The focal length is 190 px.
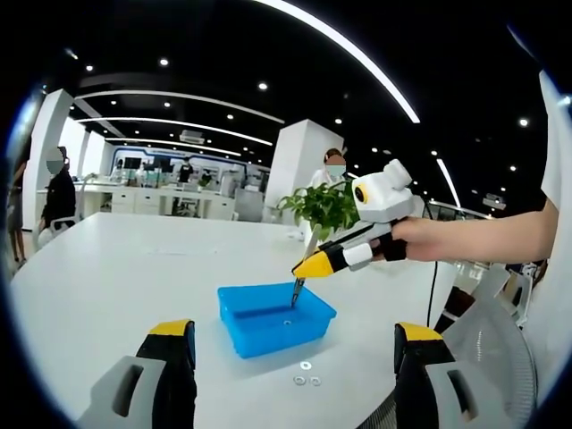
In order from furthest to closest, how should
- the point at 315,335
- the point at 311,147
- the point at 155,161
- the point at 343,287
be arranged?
the point at 155,161
the point at 311,147
the point at 343,287
the point at 315,335

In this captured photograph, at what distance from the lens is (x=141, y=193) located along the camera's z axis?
69.97 inches

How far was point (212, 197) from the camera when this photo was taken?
2511mm

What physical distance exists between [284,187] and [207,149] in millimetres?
2802

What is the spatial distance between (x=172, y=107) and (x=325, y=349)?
4.52m

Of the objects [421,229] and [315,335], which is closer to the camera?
[421,229]

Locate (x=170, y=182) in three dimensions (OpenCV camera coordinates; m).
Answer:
(-3.165, -1.253, 3.843)

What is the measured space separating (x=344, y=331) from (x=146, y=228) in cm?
81.4

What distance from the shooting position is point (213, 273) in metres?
0.43

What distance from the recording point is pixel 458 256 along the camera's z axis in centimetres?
18.1

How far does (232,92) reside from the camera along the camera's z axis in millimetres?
2348

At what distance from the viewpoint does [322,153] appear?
3151 mm

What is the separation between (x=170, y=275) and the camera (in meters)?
0.36

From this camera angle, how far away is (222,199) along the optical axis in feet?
8.24

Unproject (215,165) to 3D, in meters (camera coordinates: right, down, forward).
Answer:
(-2.128, -1.768, 4.437)

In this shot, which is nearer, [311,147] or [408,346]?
[408,346]

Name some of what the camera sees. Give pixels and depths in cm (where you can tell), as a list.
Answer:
- plant (323,208): 73.4 cm
- table (135,278)
- blue container (260,333): 20.8 cm

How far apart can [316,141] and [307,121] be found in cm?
41.1
